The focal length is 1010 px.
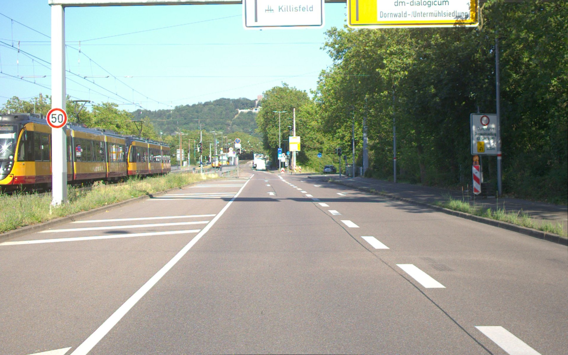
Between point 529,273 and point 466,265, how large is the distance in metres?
1.29

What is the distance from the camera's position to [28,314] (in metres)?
9.99

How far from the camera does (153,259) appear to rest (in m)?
15.8

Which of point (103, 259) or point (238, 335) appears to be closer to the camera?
point (238, 335)

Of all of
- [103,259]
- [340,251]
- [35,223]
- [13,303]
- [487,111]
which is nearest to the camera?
[13,303]

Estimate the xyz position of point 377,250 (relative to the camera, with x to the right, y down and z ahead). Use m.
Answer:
(1.68, 1.33, 17.77)

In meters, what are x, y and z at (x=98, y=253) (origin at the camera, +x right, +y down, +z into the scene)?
(-3.01, 1.29, 16.62)

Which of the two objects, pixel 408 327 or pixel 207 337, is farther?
pixel 408 327

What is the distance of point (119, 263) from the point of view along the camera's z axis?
49.5ft

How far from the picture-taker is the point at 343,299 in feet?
37.0

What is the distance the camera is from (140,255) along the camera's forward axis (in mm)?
16303

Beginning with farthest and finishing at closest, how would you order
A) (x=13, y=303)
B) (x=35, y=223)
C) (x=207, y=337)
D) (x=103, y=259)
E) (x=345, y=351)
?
(x=35, y=223) → (x=103, y=259) → (x=13, y=303) → (x=207, y=337) → (x=345, y=351)

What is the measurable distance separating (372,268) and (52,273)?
453cm

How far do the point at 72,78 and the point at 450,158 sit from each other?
104 ft

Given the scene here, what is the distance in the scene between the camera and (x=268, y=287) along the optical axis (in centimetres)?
1220

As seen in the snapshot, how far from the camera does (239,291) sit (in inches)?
468

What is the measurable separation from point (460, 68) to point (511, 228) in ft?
65.4

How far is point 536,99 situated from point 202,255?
2572 centimetres

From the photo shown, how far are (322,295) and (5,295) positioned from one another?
3.57 meters

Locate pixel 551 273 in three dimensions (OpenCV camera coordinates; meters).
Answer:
(3.77, 1.39, 14.19)

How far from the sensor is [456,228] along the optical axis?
23932 mm

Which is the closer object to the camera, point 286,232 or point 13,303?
point 13,303

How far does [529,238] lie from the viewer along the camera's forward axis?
68.2 feet
